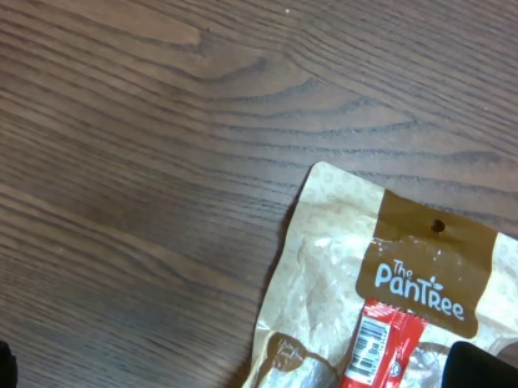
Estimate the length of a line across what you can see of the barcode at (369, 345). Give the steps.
Actual size ≈ 3.2 cm
Edges: (359, 380), (377, 320)
Size in pixels = sqrt((377 - 359)^2 + (380 - 320)^2) = 63 px
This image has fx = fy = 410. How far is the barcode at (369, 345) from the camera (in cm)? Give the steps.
Depth = focal length * actual size / size in pixels = 410 * 3.2 / 63 = 20.8 cm
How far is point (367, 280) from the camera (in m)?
0.215
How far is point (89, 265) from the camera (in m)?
0.237
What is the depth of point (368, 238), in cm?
22.0
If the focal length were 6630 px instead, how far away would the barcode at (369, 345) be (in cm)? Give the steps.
Depth = focal length * actual size / size in pixels = 6630 * 3.2 / 63 = 336.8 cm
